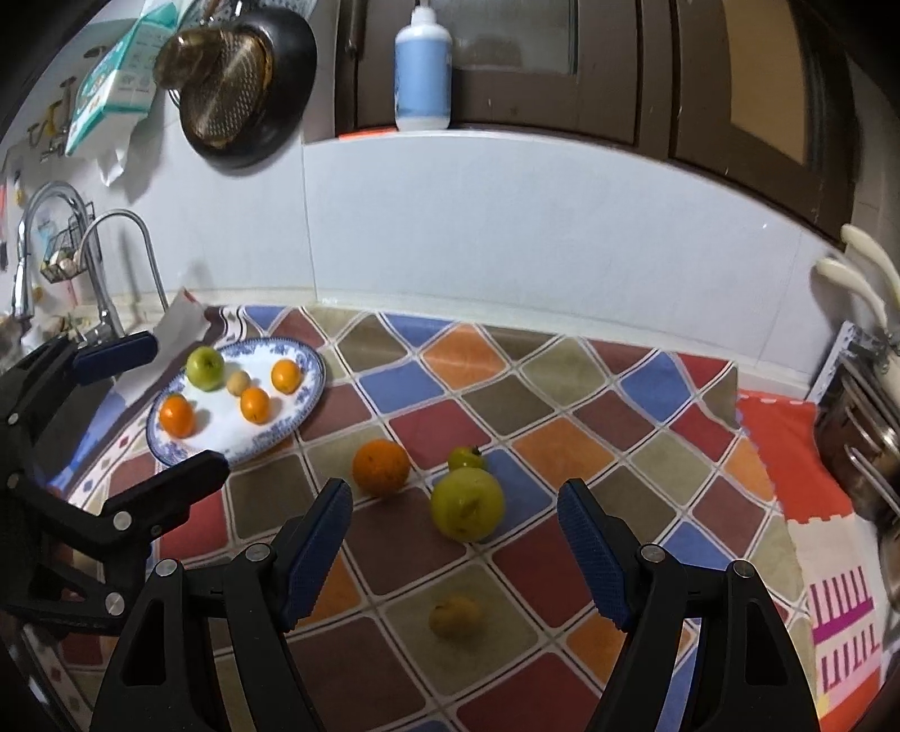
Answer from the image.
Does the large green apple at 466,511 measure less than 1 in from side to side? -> Nope.
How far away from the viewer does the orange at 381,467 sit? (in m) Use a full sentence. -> The range from the camera to the orange at 381,467 is 0.226 m.
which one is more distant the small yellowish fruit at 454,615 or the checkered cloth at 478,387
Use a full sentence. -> Looking at the small yellowish fruit at 454,615 and the checkered cloth at 478,387, the one further back is the checkered cloth.
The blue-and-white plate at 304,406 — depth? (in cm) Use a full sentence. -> Relative to the camera, the blue-and-white plate at 304,406 sits at a depth of 30.0 cm.
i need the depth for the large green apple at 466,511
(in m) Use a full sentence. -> The distance from the camera to the large green apple at 466,511 is 0.192 m.
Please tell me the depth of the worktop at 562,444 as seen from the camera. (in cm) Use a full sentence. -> The distance between the lens and the worktop at 562,444 is 28.8 cm.
